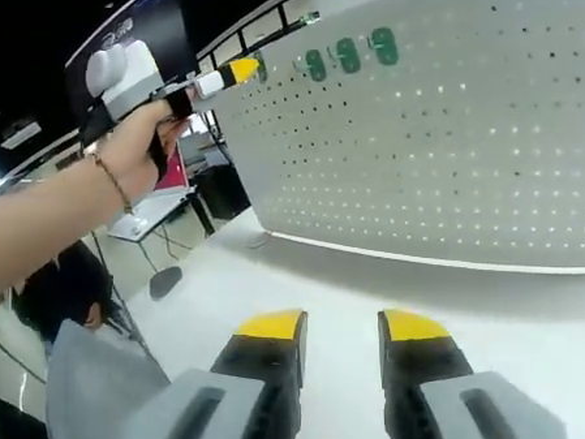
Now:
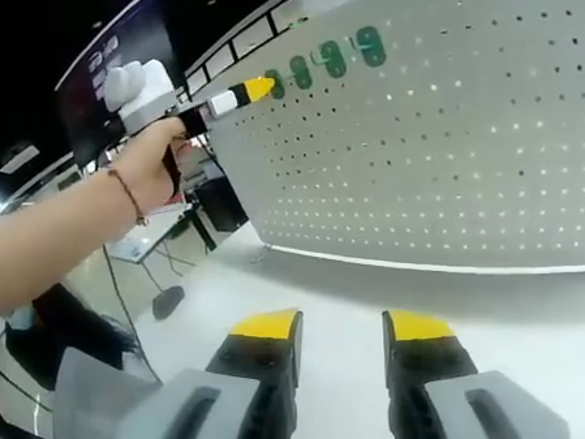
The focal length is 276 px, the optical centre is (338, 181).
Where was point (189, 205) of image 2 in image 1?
[192, 188]
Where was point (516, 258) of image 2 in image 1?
[508, 256]
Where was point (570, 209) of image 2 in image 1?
[561, 211]
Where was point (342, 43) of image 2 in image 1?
[357, 41]
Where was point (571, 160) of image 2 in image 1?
[564, 165]
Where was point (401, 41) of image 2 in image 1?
[414, 43]
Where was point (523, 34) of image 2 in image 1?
[526, 45]
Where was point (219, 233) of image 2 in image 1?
[215, 220]
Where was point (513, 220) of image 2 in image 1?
[507, 219]
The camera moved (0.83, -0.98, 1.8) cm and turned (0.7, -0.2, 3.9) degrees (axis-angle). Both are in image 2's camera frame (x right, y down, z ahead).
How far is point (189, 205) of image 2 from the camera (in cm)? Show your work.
In image 1: (192, 188)
Lens distortion: too large to triangulate
Depth ~ 76.3 cm
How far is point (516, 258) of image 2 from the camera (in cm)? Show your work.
In image 1: (508, 256)
Lens distortion: too large to triangulate
Depth ~ 29.5 cm
